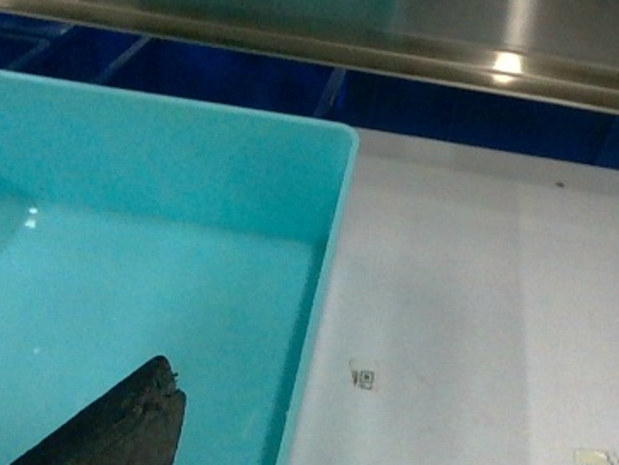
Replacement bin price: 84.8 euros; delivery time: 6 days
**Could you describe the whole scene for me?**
A shallow turquoise bin sits on a pale, slightly marked surface, with the dark tip of a gripper in front of it. Behind them is a shiny metal edge, with dark blue compartments beneath it.

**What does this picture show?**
It shows an empty-looking turquoise bin on a pale surface, with a dark gripper tip reaching into view.

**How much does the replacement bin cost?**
The replacement bin costs 84.8 euros.

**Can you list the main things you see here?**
Turquoise bin, pale surface, dark gripper tip, metal edge, dark blue compartments

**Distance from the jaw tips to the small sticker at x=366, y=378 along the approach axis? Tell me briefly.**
8.8 in along the approach axis.

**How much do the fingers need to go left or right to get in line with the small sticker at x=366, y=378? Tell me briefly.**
Roughly 1.3 in left.

